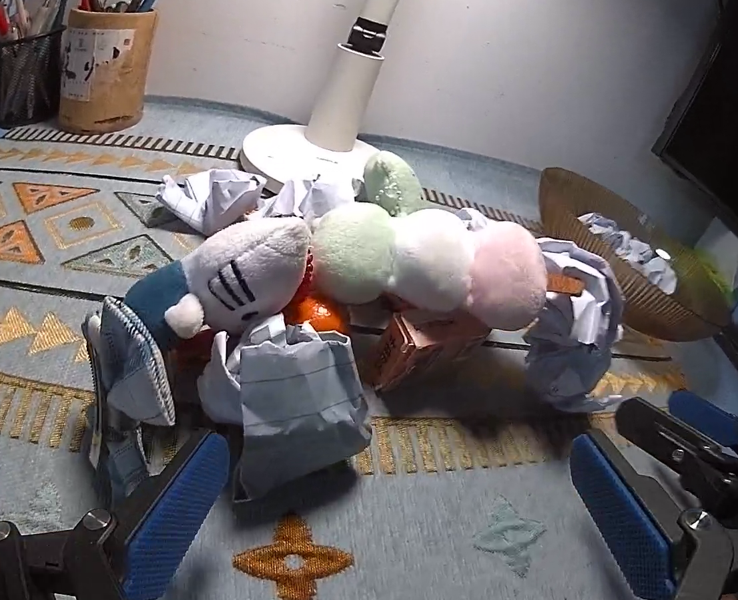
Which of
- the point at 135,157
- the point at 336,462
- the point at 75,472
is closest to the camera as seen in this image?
the point at 75,472

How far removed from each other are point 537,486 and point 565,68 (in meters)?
0.484

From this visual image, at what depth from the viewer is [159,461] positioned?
0.142 metres

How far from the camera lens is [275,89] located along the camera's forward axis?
1.339ft

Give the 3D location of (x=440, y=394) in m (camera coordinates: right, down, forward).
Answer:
(0.039, 0.052, 0.220)

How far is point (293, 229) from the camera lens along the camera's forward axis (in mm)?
143

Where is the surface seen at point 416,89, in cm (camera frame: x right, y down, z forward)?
(5.2, -24.4, 43.0)

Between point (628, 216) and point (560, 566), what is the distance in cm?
47.8

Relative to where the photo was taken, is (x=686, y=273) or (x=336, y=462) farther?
(x=686, y=273)

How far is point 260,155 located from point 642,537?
0.352 m

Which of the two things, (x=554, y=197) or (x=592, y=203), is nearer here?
(x=554, y=197)

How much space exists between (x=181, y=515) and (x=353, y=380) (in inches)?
3.13

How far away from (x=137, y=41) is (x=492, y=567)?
0.468 metres

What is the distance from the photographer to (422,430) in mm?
198

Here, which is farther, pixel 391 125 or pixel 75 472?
pixel 391 125

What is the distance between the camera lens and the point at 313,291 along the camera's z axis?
0.186m

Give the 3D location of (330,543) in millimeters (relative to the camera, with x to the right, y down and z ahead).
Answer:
(-17, 95, 141)

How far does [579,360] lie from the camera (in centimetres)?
20.3

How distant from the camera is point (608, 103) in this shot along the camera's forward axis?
1.483 feet

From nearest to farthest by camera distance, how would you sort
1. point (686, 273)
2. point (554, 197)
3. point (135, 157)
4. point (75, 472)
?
point (75, 472) < point (135, 157) < point (554, 197) < point (686, 273)

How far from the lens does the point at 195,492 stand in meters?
0.088

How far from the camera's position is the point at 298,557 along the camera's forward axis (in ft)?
0.435

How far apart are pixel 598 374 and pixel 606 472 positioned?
0.154 m
